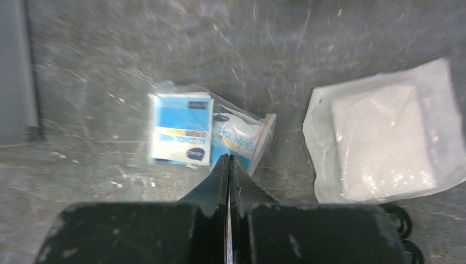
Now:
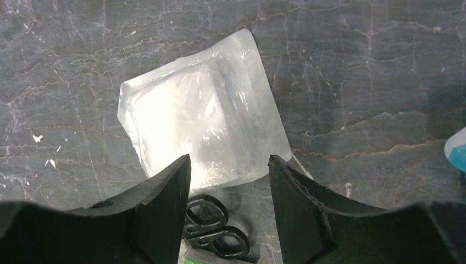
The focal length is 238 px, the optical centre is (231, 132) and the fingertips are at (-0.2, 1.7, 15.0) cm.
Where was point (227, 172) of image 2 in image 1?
[421, 183]
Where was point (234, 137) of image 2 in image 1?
[427, 150]
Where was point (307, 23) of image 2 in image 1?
out of view
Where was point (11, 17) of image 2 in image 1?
[202, 18]
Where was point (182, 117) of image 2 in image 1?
[386, 126]
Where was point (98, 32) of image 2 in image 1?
[294, 42]
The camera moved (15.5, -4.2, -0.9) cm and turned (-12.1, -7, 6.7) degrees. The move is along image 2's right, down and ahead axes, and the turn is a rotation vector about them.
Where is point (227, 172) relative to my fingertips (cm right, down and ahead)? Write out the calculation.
In image 1: (421, 183)
Lens distortion: small
Corrected for the turn = (421, 183) rotated by (12.1, 7, -6.7) degrees = (473, 108)
Shift in x = 473 - 227 = 246 px
Pixels from centre = 473 - 231 = 242 px
Depth = (focal length * move right - pixels from centre * move ahead) / shift = (238 * 15.5 - 242 * (-0.9)) / 246 = (3689 - (-217.8)) / 246 = 3906.8 / 246 = 15.9 cm
Right of the camera = (x - centre x) * depth / focal length = (227 - 231) * 15.9 / 238 = -0.3 cm
Down from the camera = (y - centre y) * depth / focal length = (172 - 132) * 15.9 / 238 = 2.7 cm
From the fingertips = (right, down, depth) - fingertips = (-0.3, 2.7, 15.9) - (-0.2, 1.7, 15.0) = (-0.1, 1.0, 0.9) cm
Between the fingers? maybe
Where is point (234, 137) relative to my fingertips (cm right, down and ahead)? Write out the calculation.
In image 1: (427, 150)
Lens distortion: small
Corrected for the turn = (427, 150) rotated by (12.1, 7, -6.7) degrees = (484, 70)
Shift in x = 484 - 234 = 250 px
Pixels from centre = 484 - 231 = 253 px
Depth = (focal length * move right - pixels from centre * move ahead) / shift = (238 * 15.5 - 253 * (-0.9)) / 250 = (3689 - (-227.7)) / 250 = 3916.7 / 250 = 15.7 cm
Right of the camera = (x - centre x) * depth / focal length = (234 - 231) * 15.7 / 238 = 0.2 cm
Down from the camera = (y - centre y) * depth / focal length = (137 - 132) * 15.7 / 238 = 0.3 cm
From the fingertips = (right, down, depth) - fingertips = (0.2, 0.3, 15.7) - (-0.2, 1.7, 15.0) = (0.4, -1.4, 0.7) cm
Between the fingers? no
